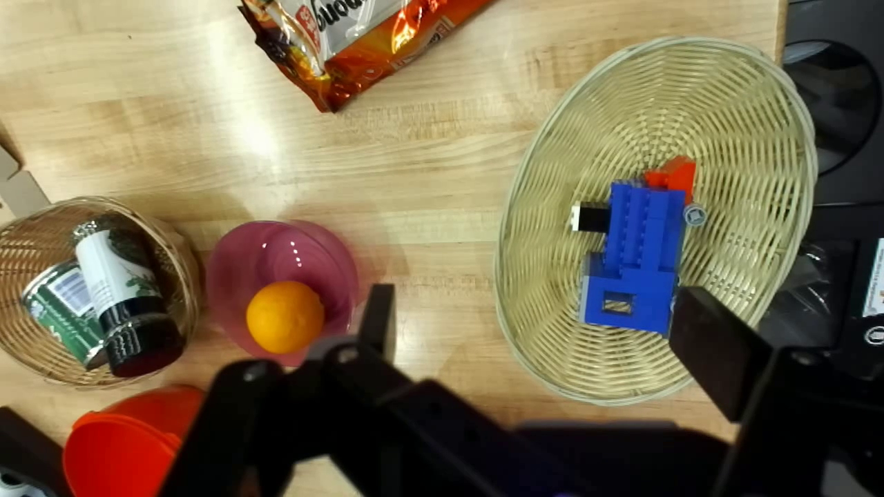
<question>How much jaw opening does the blue toy-brick model at <643, 262> require?
1: 4.3 cm 2: 8.5 cm 3: 2.1 cm 4: 16.8 cm</question>
<answer>1</answer>
<question>What length does the blue toy-brick model at <643, 262> have?
1: 15.2 cm 2: 4.8 cm 3: 8.6 cm 4: 26.9 cm</question>
<answer>3</answer>
<question>the round orange fruit at <284, 317> broader than 3 cm
1: No 2: Yes</question>
<answer>2</answer>
<question>Let me check the distance from the blue toy-brick model at <643, 262> to the dark white-labelled jar at <121, 282>.
1: 18.6 cm 2: 36.6 cm 3: 72.2 cm</question>
<answer>2</answer>
<question>Now find how far the round orange fruit at <284, 317> is from the green can at <66, 310>.
1: 18.0 cm 2: 57.6 cm 3: 32.2 cm 4: 102.8 cm</question>
<answer>1</answer>
